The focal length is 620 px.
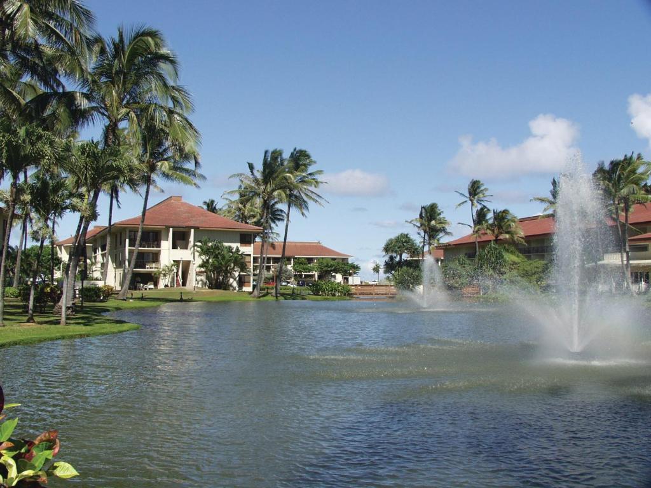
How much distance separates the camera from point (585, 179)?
2177cm

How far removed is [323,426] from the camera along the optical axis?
10.1 meters

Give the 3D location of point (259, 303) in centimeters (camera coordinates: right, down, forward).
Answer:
(-531, 480, 5006)

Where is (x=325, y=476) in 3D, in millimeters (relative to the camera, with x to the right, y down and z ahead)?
(-4, 2960, 7898)

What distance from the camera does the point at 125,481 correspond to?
7.69 m

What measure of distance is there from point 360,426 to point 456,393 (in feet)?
10.1

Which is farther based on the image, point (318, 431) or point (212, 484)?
point (318, 431)

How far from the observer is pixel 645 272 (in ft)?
181

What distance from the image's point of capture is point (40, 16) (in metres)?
22.3

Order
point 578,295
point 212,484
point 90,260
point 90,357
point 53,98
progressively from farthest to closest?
point 90,260 > point 53,98 > point 578,295 > point 90,357 > point 212,484

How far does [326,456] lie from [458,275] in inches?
2143

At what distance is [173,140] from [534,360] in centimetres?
2362

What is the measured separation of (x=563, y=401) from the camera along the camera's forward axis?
457 inches

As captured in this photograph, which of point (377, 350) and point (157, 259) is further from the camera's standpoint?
point (157, 259)

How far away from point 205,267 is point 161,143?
59.3ft

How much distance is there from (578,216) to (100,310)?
25503 mm

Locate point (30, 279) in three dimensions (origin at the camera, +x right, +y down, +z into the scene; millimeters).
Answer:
(-33578, 4012, 70500)

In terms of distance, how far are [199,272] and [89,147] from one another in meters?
39.0

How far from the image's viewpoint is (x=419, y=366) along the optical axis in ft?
51.1

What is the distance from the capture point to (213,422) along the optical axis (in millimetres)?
10266

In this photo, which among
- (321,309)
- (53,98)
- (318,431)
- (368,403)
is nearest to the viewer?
(318,431)

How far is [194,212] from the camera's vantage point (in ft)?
221
